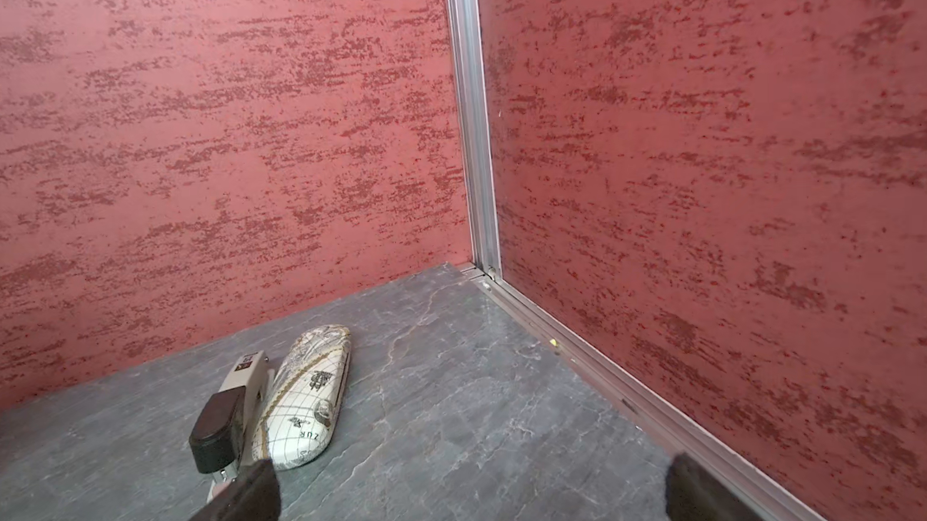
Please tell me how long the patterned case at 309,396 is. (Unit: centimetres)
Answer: It's about 14.2 centimetres long.
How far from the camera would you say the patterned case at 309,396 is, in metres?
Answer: The camera is 0.327 metres from the patterned case at 309,396.
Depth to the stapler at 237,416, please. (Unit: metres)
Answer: Roughly 0.294 metres.
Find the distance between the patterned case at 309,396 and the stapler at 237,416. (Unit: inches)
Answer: Just about 2.0 inches.
